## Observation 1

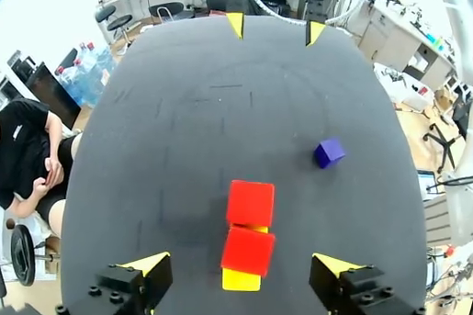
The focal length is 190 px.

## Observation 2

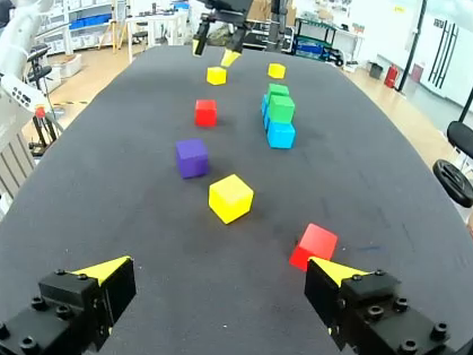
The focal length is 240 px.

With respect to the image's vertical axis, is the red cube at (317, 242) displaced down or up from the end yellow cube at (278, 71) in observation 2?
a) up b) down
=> b
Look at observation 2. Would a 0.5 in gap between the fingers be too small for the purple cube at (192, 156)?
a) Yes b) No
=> a
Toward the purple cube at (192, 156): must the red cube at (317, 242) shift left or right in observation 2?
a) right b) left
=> b
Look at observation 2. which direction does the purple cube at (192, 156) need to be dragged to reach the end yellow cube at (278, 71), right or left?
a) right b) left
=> a
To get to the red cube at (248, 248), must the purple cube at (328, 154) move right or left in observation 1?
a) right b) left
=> b
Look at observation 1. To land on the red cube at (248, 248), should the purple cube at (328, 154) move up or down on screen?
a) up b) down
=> b
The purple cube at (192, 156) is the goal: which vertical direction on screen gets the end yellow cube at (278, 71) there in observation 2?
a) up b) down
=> b
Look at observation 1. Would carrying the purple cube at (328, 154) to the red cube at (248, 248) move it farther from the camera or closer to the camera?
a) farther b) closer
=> b
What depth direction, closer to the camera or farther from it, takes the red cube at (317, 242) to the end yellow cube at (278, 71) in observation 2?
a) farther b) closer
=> a
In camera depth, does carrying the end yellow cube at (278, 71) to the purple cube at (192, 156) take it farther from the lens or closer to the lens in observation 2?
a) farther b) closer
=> b
